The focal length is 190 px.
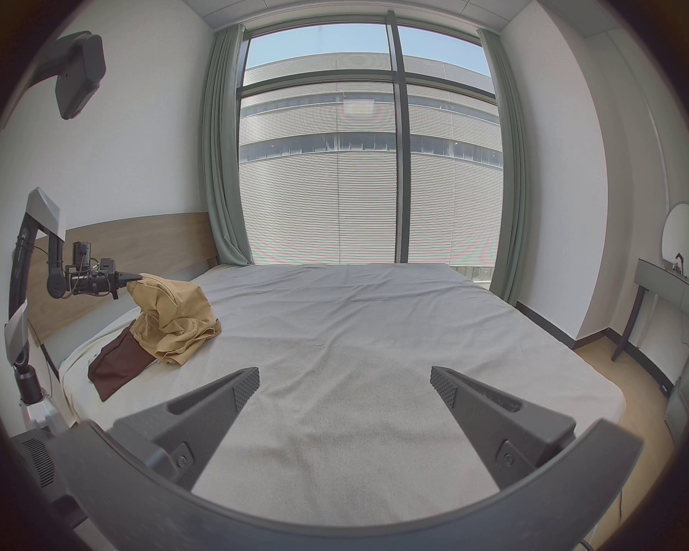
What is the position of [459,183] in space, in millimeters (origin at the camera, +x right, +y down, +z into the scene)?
(943, -751, 1281)

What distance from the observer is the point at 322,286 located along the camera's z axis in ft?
3.29

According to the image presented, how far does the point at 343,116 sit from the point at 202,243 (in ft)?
5.11

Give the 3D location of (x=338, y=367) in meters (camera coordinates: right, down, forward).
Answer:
(-0.013, 0.233, 0.445)

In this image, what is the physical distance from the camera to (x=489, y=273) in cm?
147.4

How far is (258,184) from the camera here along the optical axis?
1.38 m

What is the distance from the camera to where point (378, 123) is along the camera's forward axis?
127.7 cm

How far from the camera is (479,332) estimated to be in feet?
1.75

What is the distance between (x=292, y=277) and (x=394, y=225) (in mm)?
949

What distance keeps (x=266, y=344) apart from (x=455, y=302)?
77.9 centimetres

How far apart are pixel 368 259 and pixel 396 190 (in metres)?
0.64

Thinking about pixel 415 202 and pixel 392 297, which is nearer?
pixel 392 297

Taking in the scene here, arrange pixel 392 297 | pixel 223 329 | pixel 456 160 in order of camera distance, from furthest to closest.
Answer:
pixel 456 160
pixel 392 297
pixel 223 329

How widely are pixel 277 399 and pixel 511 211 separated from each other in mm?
1908

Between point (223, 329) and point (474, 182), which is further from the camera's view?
point (474, 182)

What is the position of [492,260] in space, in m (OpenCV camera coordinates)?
(1.367, -0.133, 1.437)

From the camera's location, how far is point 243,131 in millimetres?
1244

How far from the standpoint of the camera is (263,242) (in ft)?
4.99

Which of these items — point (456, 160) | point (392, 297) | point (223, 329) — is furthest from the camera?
point (456, 160)

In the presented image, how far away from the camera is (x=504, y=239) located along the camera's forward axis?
1.26 metres

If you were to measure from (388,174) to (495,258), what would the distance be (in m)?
1.24

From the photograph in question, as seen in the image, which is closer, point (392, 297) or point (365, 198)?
point (392, 297)

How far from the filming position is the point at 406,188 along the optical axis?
51.40 inches
